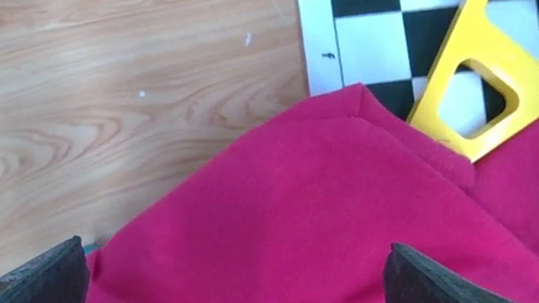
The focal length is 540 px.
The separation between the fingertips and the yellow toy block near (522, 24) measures 23.2 cm.
